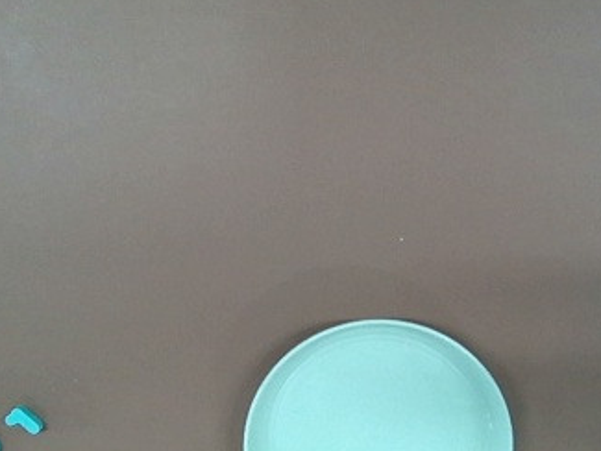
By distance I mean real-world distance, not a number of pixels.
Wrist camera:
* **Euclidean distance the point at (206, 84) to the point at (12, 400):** 28 cm
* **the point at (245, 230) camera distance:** 53 cm
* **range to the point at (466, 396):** 53 cm
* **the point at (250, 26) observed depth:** 51 cm
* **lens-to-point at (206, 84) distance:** 52 cm
